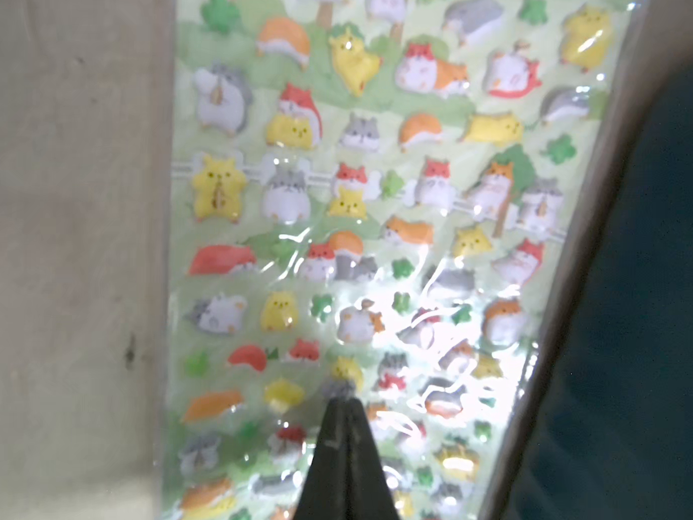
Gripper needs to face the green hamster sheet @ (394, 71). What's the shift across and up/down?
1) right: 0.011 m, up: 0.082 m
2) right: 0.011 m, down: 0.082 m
1)
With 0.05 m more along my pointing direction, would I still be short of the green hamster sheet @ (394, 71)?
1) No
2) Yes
1)
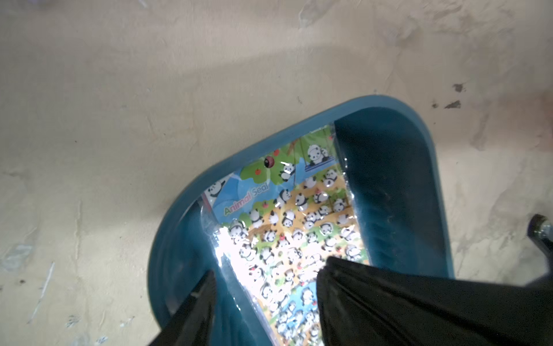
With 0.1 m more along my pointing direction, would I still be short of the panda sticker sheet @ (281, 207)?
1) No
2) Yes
1)
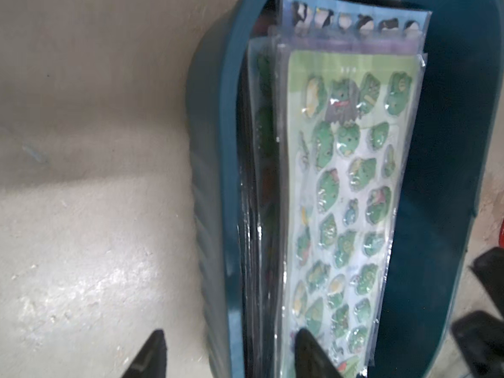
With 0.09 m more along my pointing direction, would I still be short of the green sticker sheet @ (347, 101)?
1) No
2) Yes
1)
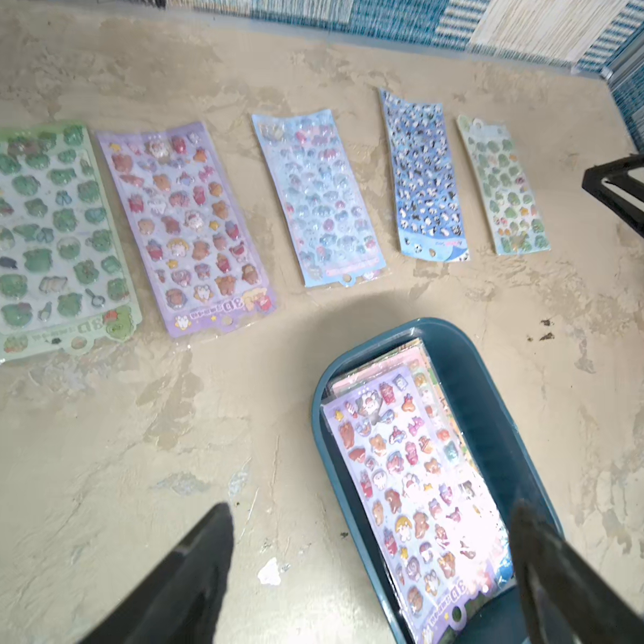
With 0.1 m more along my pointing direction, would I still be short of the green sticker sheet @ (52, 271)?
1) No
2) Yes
2)
